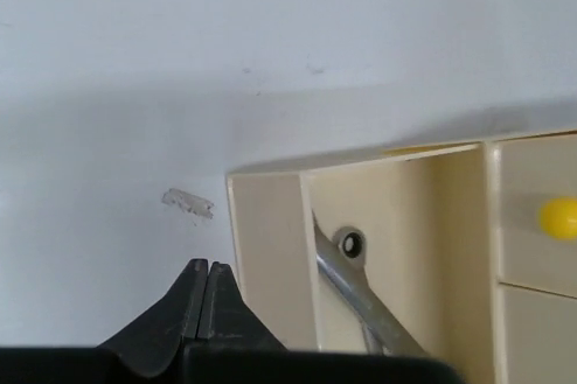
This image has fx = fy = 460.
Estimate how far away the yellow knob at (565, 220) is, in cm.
20.8
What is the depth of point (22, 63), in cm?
21.0
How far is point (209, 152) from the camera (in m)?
0.253
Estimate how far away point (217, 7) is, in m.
0.248
